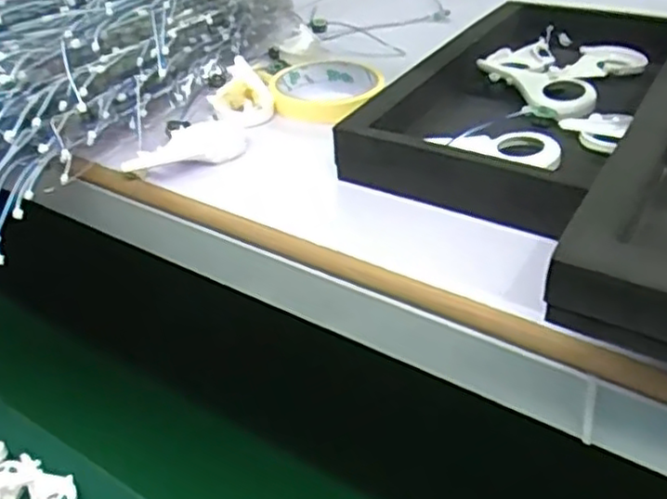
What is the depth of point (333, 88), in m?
0.51
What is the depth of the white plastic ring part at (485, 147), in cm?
41.9
